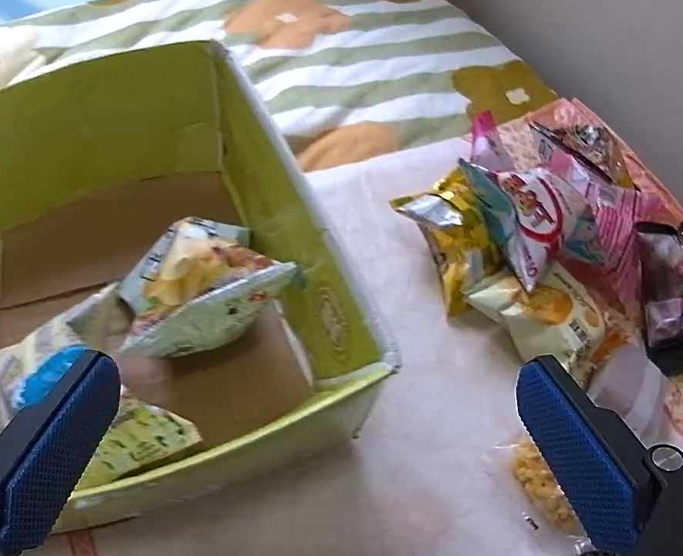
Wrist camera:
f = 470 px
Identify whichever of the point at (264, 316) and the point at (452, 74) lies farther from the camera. The point at (452, 74) lies farther out.
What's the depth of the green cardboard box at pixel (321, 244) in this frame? That's 27.0 cm.
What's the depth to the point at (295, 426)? That's 21.3 cm.
